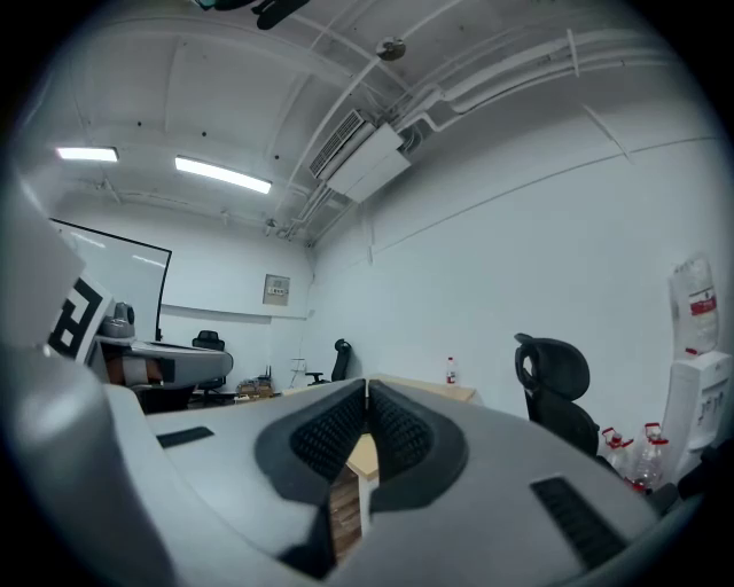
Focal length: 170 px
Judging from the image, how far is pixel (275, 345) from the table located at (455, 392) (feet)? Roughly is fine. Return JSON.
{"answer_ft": 10}
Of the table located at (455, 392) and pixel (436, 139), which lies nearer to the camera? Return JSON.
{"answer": "table located at (455, 392)"}
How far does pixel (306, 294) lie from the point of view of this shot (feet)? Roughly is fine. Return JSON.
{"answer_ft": 11}
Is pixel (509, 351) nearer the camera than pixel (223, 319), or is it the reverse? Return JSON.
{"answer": "pixel (509, 351)"}
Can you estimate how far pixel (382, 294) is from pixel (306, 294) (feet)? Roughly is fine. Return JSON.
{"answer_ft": 7}
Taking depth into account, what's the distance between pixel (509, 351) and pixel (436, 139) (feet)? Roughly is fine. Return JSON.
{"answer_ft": 8}
